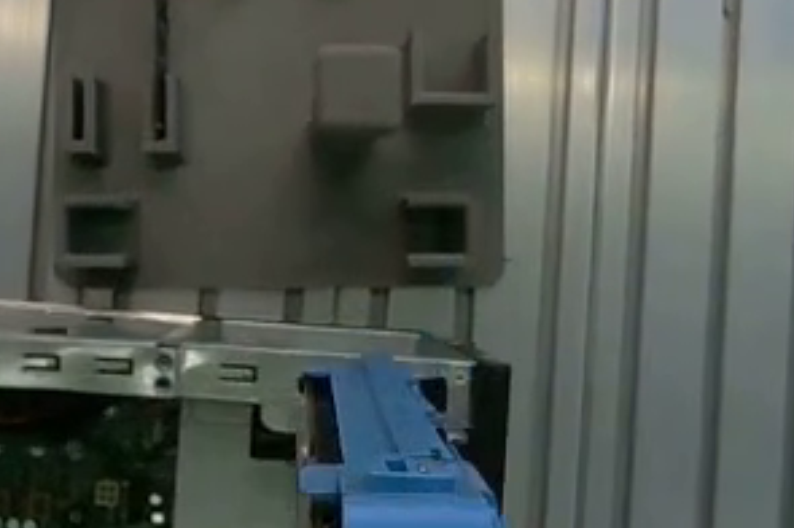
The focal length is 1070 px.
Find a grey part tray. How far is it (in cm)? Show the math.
Pixel: (289, 138)
Endpoints: (52, 53), (499, 53)
Span in pixels = 499 - 52 = 447 px
Actual span ≈ 20.4 cm
Distance = focal length × actual span / span in pixels = 1070 × 20.4 / 447 = 48.8 cm
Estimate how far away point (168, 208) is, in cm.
49.1
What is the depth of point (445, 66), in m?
0.48
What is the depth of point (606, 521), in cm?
49.6
